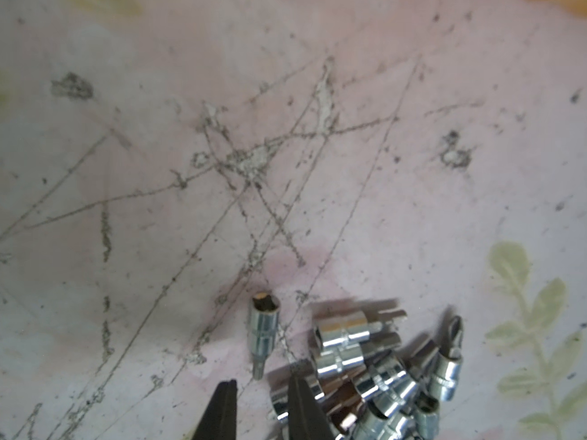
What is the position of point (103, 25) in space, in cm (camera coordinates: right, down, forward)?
(-4.6, -4.4, 7.0)

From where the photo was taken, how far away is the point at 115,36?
71mm

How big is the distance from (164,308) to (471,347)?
126 millimetres

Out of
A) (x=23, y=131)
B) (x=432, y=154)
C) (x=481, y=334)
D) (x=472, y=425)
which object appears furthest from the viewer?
(x=472, y=425)

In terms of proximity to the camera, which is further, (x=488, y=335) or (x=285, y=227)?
(x=488, y=335)

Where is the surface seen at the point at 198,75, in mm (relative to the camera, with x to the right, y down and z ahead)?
(-25, -36, 78)

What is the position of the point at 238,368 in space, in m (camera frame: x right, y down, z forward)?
(-0.022, 0.054, 0.115)

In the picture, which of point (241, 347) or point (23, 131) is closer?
point (23, 131)

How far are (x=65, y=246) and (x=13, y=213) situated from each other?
0.016 m

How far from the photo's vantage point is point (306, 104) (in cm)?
8.6

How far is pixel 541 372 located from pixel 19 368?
21.6cm

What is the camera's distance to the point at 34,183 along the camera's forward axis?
0.255 feet

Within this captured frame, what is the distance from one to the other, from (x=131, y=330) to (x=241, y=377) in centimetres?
4.5

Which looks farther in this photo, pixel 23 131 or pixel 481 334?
pixel 481 334

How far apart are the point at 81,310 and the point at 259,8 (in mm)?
101

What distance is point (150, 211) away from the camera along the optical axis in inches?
3.43

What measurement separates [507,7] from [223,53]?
0.254ft

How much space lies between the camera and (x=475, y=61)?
0.092 meters

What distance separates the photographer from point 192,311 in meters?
0.102

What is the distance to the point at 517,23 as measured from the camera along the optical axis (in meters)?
0.091

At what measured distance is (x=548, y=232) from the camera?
12.0 centimetres

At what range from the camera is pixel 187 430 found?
0.396 feet

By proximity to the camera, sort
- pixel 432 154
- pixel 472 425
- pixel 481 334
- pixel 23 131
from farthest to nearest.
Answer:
1. pixel 472 425
2. pixel 481 334
3. pixel 432 154
4. pixel 23 131
